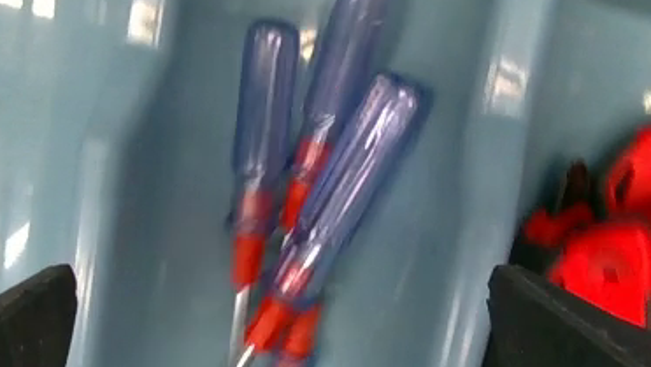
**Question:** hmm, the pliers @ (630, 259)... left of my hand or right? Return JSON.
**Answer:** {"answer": "right"}

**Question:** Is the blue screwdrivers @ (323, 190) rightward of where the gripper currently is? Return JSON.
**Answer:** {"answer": true}

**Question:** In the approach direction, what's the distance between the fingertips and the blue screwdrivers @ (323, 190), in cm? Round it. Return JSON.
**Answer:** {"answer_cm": 9}

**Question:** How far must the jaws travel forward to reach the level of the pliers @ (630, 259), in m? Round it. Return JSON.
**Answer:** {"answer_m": 0.04}

